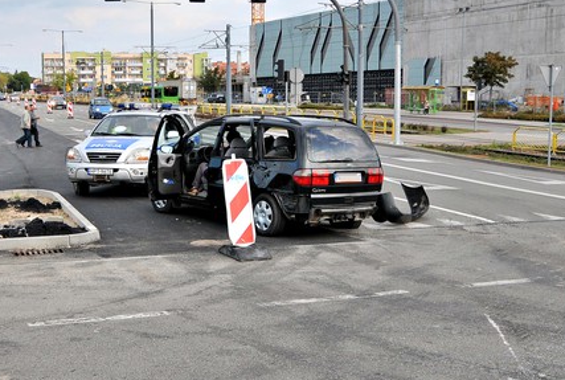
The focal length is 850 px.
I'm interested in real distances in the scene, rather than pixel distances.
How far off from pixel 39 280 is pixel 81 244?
232 cm

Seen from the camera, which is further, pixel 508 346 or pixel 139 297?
pixel 139 297

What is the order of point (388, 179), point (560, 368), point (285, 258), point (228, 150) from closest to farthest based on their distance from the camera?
point (560, 368) < point (285, 258) < point (228, 150) < point (388, 179)

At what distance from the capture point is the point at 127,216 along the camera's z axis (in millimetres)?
14332

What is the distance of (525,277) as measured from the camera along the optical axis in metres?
9.64

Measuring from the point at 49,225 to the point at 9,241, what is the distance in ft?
3.06

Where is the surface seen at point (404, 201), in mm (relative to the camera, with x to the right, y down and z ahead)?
(2410, 242, 17108)

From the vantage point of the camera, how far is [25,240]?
10895 mm

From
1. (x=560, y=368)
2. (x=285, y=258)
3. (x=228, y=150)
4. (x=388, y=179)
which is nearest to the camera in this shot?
(x=560, y=368)

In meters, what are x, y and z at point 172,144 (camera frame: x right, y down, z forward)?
(-1.93, -0.79, 14.86)

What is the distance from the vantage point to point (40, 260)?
33.5 feet

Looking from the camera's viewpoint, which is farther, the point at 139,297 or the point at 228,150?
the point at 228,150

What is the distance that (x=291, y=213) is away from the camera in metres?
11.8

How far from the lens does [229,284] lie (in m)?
8.93

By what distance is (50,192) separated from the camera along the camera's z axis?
16286 millimetres

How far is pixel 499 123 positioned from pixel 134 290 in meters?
48.9

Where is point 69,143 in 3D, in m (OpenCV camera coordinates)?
(-9.33, -2.03, 36.90)

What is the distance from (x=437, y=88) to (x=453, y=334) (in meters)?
68.4

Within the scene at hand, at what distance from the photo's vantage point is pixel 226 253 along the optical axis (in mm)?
10607

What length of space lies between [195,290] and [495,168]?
18.8 metres

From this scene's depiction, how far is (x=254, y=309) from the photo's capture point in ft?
25.5

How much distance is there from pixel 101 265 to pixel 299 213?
9.95 feet

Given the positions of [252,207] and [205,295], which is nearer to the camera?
[205,295]
